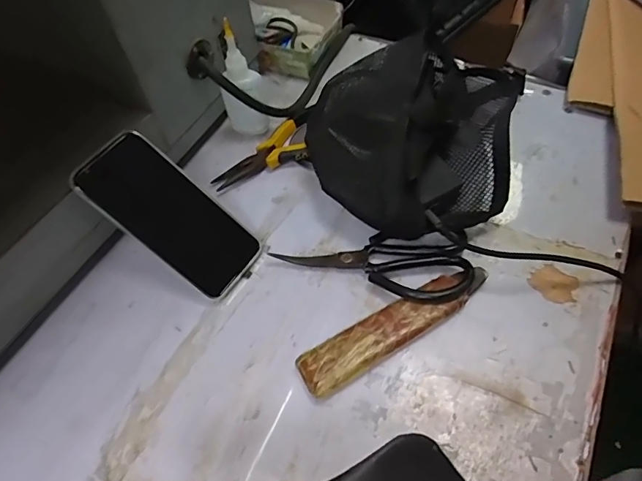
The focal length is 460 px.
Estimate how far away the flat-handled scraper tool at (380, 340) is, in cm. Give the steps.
Edges: (302, 381), (486, 274)
Physical size parallel to the image plane ≈ 18.7 cm
Size in pixels = √((486 − 302)² + (381 − 274)²) = 213 px
Depth = focal length × physical size ÷ size in pixels = 460 × 18.7 ÷ 213 = 40.4 cm
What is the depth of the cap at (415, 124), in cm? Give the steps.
Edges: (304, 136), (509, 136)
Physical size parallel to the image plane ≈ 22.2 cm
Size in pixels = 509 − 304 = 205 px
Depth = focal length × physical size ÷ size in pixels = 460 × 22.2 ÷ 205 = 49.8 cm
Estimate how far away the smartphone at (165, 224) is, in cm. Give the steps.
Edges: (98, 151), (248, 277)
Physical size parallel to the image plane ≈ 17.9 cm
Size in pixels = √((248 − 98)² + (277 − 151)²) = 196 px
Depth = focal length × physical size ÷ size in pixels = 460 × 17.9 ÷ 196 = 42.0 cm
